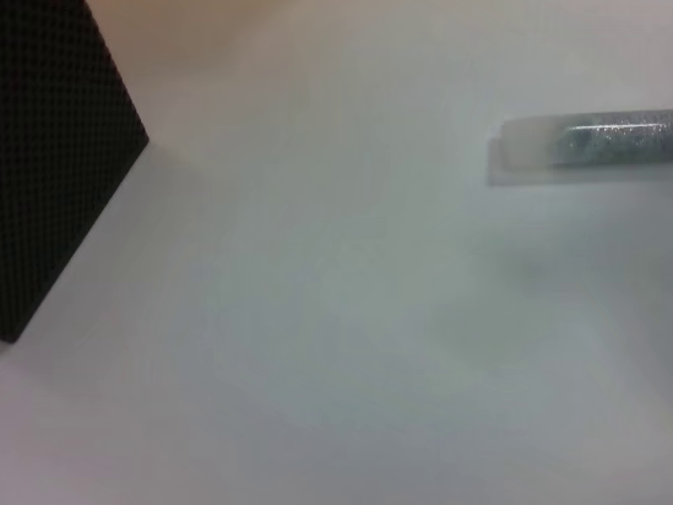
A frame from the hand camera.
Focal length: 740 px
[request] please estimate depth for pixel (3, 327)
Measure in mm. Roughly is fine.
[reply] About 195 mm
[request] What is the distance between the camera and pixel (39, 260)? Measure in mm. Roughly is fine.
[reply] About 196 mm
[request] For this image, determine the depth of pixel (47, 413). Measure in mm. Roughly is fine.
[reply] About 202 mm
